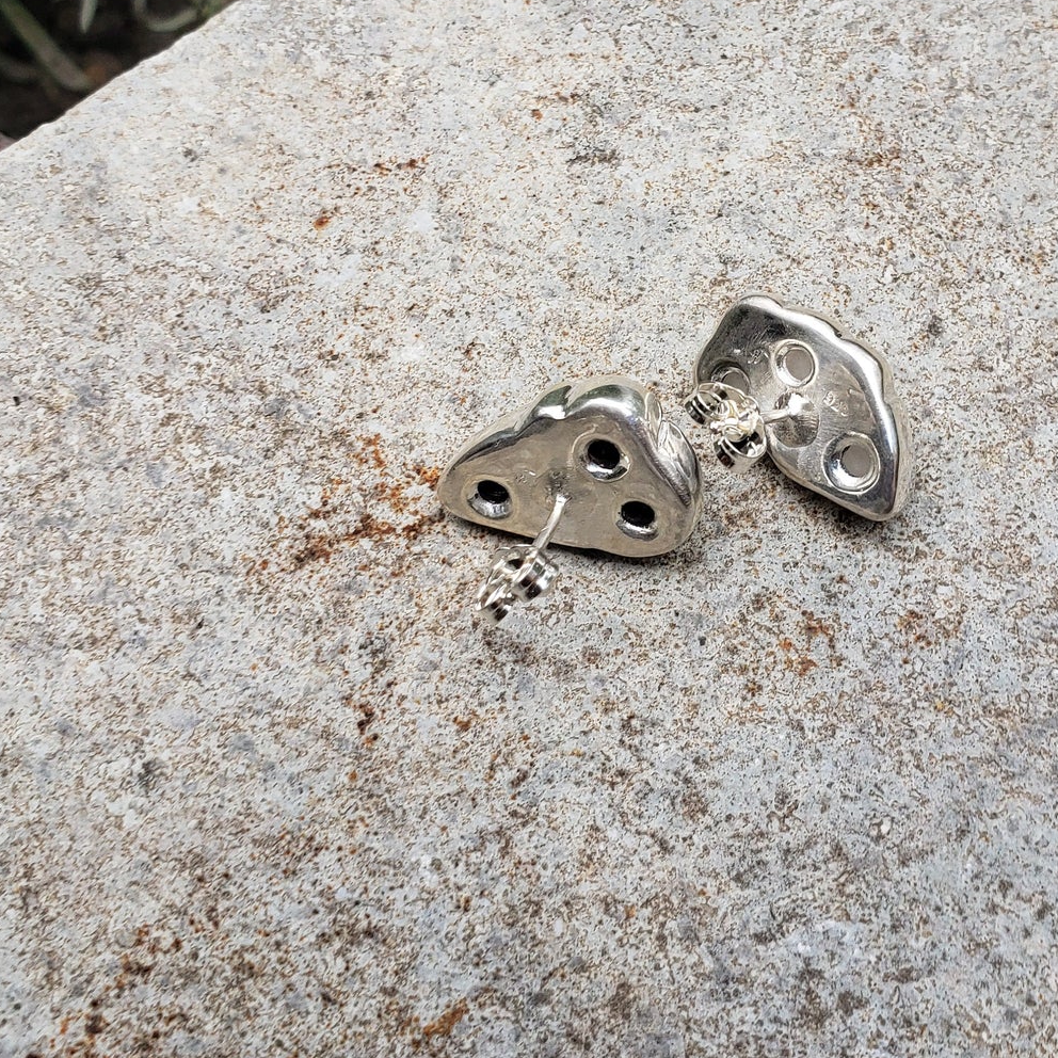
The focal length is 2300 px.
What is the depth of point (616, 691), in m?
0.223
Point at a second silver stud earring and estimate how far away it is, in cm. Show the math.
Location: (576, 484)
Edges: (462, 518), (687, 438)
Span in pixels = √((687 - 462)² + (518 - 438)²) = 239 px
Physical span ≈ 2.3 cm
Depth = focal length · physical span / span in pixels = 2300 · 2.3 / 239 = 22.1 cm
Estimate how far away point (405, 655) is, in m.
0.224
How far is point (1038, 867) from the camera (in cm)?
21.7
